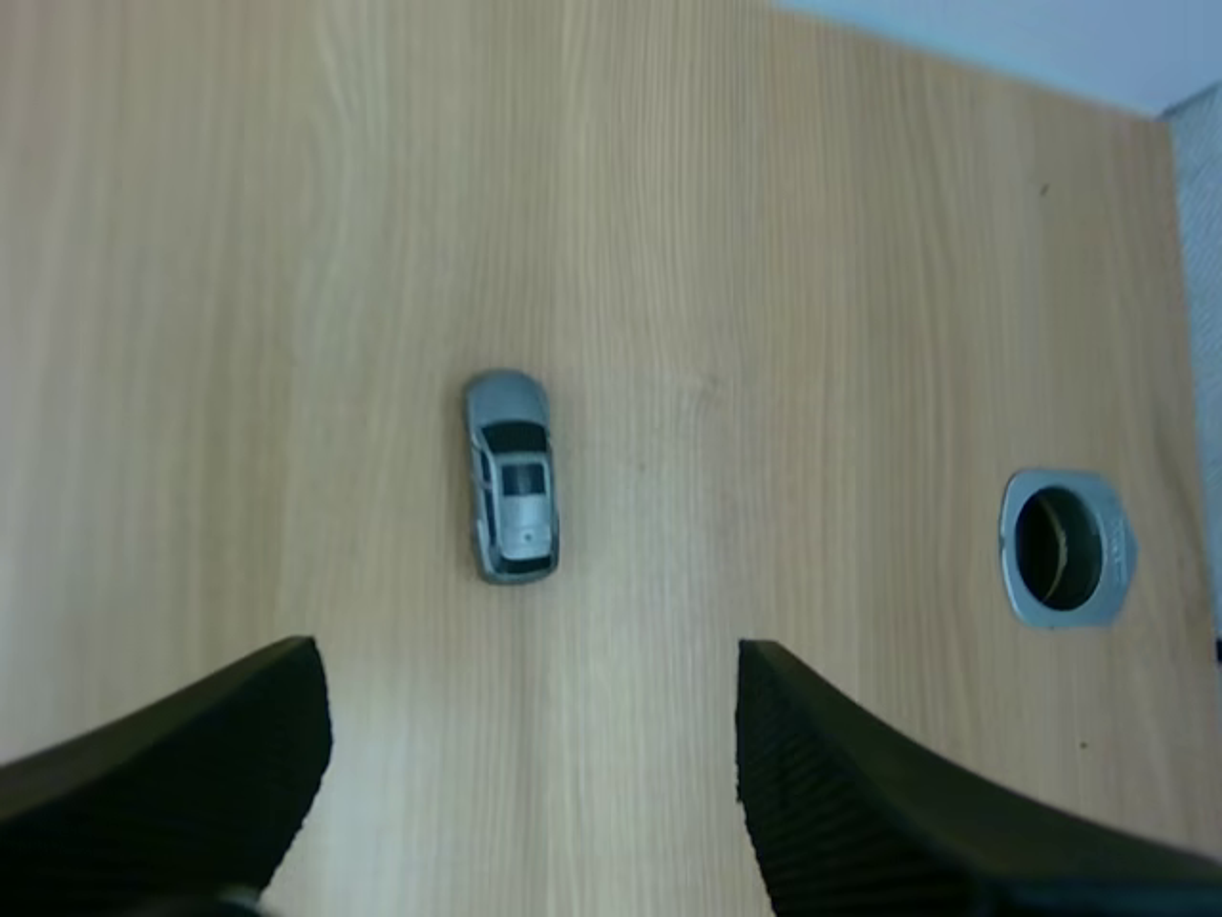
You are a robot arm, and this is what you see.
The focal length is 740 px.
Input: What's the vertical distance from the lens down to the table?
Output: 9.6 inches
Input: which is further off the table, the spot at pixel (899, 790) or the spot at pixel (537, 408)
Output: the spot at pixel (899, 790)
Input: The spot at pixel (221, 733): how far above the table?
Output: 5.7 inches
